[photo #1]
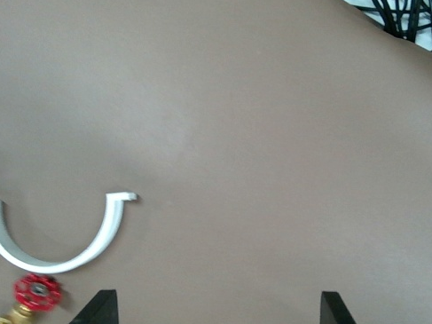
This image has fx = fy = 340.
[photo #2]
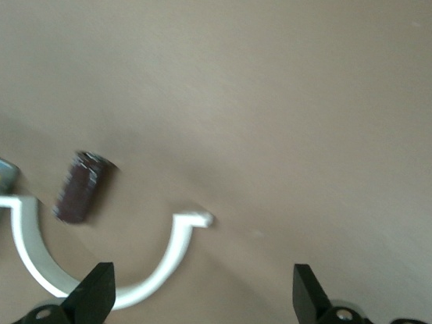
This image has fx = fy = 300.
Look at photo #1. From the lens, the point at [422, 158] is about 39.7cm away.
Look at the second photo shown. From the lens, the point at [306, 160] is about 25.5cm away.
